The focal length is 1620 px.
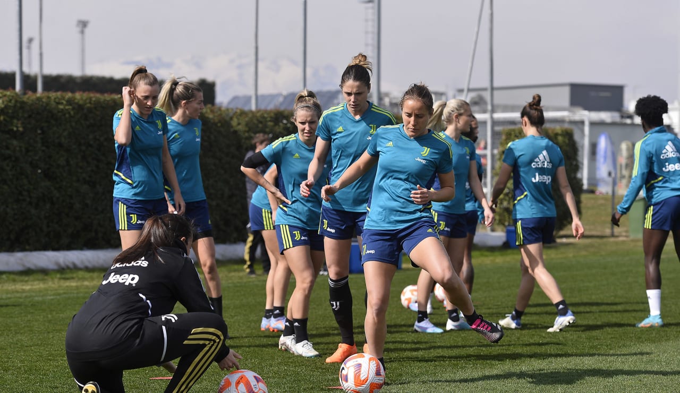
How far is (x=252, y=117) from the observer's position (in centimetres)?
3403

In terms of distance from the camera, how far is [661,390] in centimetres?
1092

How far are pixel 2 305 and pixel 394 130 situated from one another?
955 cm

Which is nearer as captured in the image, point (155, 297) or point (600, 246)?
point (155, 297)

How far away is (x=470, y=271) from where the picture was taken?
719 inches

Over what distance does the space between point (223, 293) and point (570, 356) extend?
9.66m

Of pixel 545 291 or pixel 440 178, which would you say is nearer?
pixel 440 178

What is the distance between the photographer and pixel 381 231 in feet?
36.4

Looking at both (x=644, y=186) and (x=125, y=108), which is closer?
(x=125, y=108)

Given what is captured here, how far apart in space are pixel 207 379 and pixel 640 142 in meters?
7.04

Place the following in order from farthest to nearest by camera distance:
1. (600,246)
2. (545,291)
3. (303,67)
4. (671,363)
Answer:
(303,67), (600,246), (545,291), (671,363)

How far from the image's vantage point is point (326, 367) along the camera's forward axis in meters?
12.6

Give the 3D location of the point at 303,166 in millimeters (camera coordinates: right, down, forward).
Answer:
(-315, -260, 13984)

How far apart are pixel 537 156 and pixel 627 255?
63.9 ft

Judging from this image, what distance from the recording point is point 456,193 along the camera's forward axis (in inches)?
640

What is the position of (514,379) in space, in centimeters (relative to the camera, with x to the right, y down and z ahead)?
(126, 132, 1164)

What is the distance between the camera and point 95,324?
853cm

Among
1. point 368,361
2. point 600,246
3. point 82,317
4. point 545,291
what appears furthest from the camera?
point 600,246

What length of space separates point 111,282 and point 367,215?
312 centimetres

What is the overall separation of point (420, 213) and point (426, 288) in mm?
5041

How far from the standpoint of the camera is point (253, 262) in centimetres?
2814

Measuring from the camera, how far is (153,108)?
44.7 feet

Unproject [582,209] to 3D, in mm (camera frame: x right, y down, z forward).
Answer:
(9161, 492, 61094)
